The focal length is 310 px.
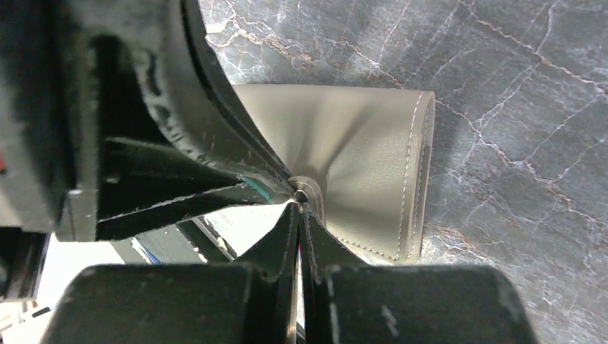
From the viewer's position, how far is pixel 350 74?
13.9cm

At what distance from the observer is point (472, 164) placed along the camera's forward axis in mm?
122

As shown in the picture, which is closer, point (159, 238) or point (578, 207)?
point (578, 207)

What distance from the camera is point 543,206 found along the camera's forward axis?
11.3 cm

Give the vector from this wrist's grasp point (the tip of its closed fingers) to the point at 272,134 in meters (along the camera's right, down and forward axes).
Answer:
(-0.014, -0.036, 0.005)

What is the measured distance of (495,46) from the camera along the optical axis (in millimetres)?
108

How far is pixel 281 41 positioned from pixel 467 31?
0.084m

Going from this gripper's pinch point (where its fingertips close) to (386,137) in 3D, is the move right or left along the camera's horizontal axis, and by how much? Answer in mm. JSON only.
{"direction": "right", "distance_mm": 35}

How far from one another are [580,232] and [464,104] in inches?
2.37

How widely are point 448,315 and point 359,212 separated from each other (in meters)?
0.107

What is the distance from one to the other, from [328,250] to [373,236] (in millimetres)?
54

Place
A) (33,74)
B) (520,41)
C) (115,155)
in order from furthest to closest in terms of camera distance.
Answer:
1. (520,41)
2. (115,155)
3. (33,74)

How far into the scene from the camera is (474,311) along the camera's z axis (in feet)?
0.100

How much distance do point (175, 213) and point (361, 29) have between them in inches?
4.22

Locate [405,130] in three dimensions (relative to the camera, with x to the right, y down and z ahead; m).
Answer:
(0.040, -0.017, 0.119)

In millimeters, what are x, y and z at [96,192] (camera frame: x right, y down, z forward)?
(-46, 4, 68)

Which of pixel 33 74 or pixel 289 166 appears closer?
pixel 33 74

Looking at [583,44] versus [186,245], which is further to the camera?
[186,245]

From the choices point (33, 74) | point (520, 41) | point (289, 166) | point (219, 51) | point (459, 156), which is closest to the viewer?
point (33, 74)

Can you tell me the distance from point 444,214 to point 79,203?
0.426ft

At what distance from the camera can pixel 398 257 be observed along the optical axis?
132 mm

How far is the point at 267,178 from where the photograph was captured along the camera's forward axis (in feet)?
0.367

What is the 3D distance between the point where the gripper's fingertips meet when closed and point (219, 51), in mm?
104

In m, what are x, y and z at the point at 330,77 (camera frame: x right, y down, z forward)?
(0.013, -0.045, 0.146)

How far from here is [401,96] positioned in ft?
0.397

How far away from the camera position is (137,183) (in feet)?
0.314

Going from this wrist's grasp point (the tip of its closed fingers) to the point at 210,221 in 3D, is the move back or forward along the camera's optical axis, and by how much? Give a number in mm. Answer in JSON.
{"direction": "forward", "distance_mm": 81}
